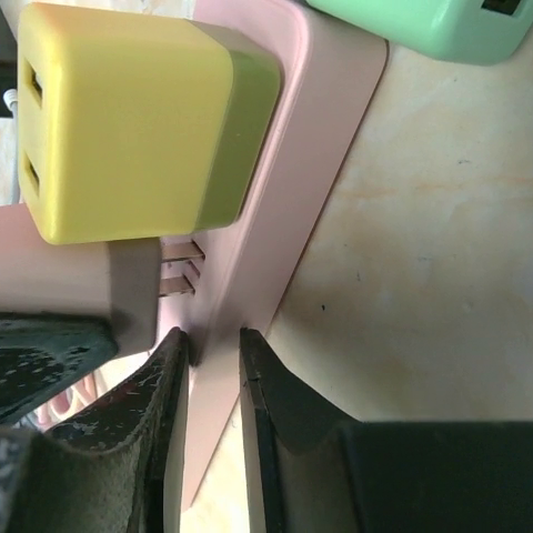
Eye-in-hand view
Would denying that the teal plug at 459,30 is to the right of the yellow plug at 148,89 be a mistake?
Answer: yes
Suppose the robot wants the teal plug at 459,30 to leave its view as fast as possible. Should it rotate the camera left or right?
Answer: left
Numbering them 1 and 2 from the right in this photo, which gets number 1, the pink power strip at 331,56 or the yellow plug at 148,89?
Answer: the pink power strip
